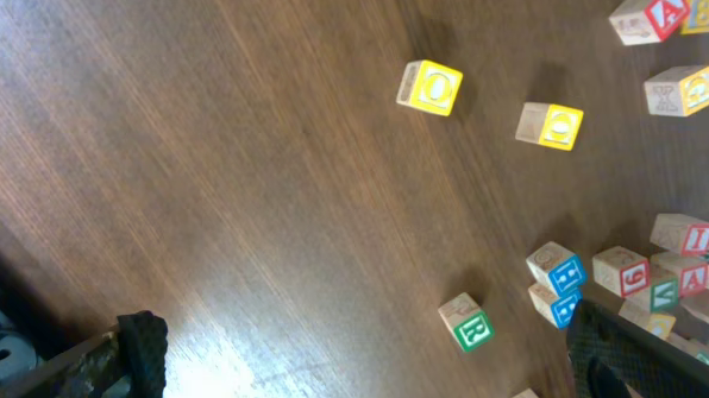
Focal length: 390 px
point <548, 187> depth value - 33.4 cm
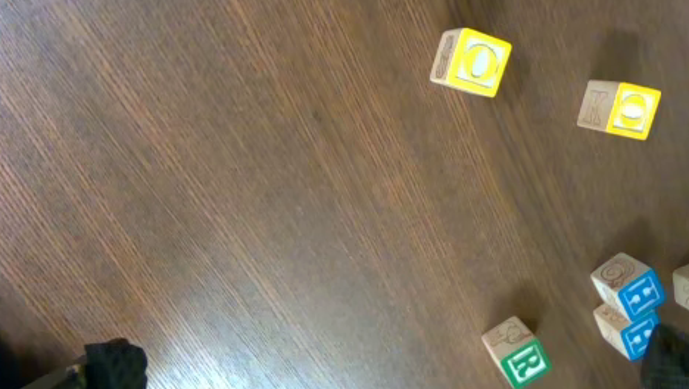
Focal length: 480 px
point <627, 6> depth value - 28.8 cm
